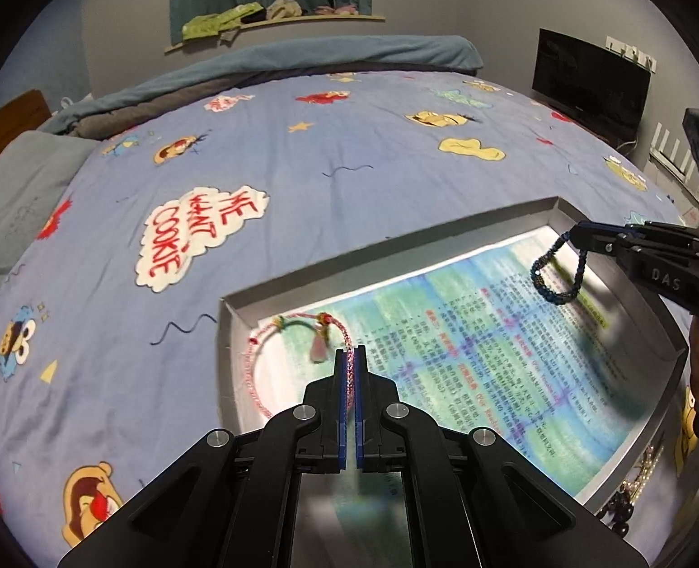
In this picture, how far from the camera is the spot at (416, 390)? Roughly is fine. 14cm
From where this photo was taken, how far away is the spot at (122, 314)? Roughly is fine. 18cm
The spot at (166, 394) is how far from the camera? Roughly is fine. 14cm
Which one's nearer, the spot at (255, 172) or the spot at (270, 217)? the spot at (270, 217)
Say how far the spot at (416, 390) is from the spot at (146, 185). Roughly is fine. 45cm
